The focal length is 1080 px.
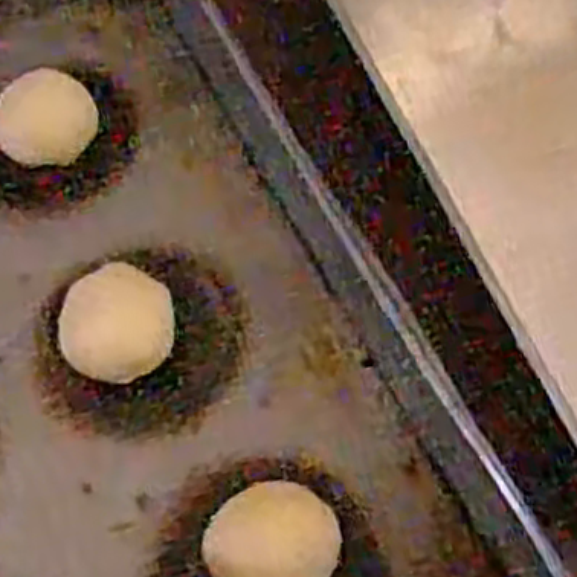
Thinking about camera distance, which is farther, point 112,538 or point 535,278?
point 535,278

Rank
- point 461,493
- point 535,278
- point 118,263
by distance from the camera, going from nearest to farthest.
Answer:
point 461,493 < point 118,263 < point 535,278

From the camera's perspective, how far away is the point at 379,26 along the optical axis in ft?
1.951

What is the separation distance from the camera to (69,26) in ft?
1.708

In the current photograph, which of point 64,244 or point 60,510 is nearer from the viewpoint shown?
point 60,510

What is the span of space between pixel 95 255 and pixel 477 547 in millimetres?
213

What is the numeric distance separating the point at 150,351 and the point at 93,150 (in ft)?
0.360

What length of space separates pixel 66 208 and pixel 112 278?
0.053 meters

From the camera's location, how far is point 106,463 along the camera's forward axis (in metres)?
0.464

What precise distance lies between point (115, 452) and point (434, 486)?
0.440 feet

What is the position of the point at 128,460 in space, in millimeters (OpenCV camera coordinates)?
(-66, 71, 465)

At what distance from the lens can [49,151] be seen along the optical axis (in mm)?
519

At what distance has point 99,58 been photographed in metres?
0.519

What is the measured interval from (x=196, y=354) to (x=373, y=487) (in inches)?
3.82

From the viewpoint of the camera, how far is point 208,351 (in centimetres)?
48.1

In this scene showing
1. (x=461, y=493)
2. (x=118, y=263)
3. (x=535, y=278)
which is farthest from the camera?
(x=535, y=278)

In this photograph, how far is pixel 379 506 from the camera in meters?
0.445

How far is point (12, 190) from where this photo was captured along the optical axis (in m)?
0.517

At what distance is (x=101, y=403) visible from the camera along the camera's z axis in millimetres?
476

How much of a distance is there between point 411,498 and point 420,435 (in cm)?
2.6

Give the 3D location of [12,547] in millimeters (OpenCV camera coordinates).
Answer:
(-108, 101, 445)

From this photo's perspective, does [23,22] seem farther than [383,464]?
Yes

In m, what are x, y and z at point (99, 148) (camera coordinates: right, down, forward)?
(-0.091, -0.067, 0.520)
